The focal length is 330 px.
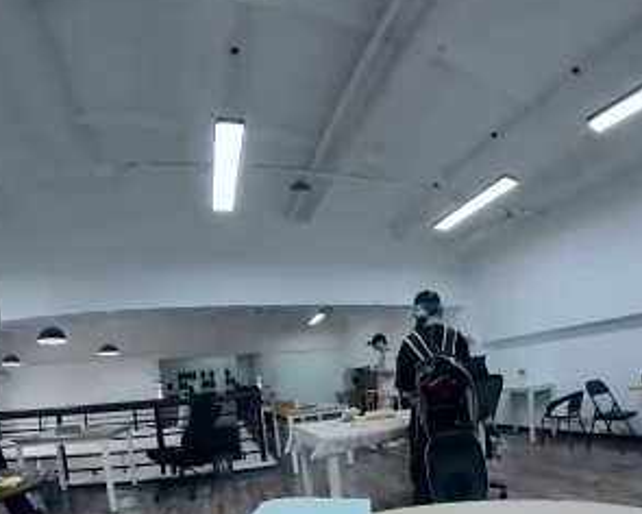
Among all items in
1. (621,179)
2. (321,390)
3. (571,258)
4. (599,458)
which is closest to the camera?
(599,458)

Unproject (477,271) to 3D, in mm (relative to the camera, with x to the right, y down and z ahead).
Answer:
(2742, 143, 5504)

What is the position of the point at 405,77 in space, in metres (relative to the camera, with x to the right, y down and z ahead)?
(0.718, -1.655, 2.949)

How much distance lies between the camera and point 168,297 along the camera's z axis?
13.442 ft

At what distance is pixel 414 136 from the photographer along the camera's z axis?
363.6 cm

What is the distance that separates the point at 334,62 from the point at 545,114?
7.093 ft

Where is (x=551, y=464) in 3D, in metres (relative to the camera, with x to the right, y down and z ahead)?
(2.458, 2.030, 2.467)

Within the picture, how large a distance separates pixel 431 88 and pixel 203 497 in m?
4.513

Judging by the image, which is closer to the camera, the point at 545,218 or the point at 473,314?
the point at 545,218

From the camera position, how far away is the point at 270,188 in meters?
4.529

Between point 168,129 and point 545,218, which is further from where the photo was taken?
point 545,218

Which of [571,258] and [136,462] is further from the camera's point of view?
[571,258]

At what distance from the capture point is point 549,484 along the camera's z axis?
2.020 m

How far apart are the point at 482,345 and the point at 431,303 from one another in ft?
13.246

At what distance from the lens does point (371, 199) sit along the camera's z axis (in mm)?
4788

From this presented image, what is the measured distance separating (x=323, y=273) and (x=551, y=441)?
4.103 m

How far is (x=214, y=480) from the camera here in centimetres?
312.0

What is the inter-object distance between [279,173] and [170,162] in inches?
50.69

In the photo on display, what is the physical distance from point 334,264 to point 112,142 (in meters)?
3.253

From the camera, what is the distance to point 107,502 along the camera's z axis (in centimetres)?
236.7

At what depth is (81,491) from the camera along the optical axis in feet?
8.677

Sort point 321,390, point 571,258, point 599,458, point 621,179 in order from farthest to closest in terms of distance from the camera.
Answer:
point 321,390, point 571,258, point 621,179, point 599,458

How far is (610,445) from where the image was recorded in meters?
2.654
